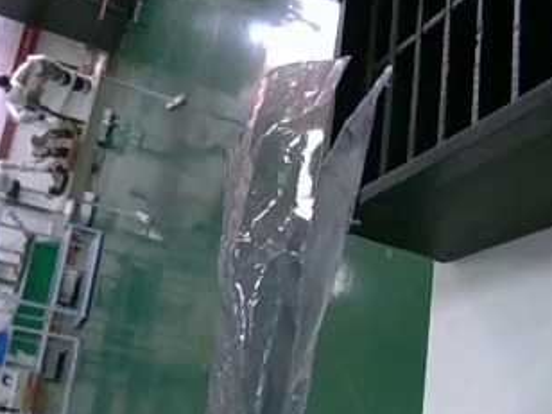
How far is the spot at (373, 404) from where the picture was taken?
A) 217 centimeters
B) 340 centimeters
C) 832 centimeters
D) 532 centimeters
A) 217 centimeters
Depth of the spot at (178, 165) from the viewer?
A) 508 centimeters
B) 721 centimeters
A) 508 centimeters
How far away from the viewer does the spot at (36, 413) sit?
A) 378 centimeters
B) 645 centimeters
B) 645 centimeters
What's the range from the camera to the spot at (160, 67)?
A) 657 centimeters
B) 1395 centimeters
A) 657 centimeters
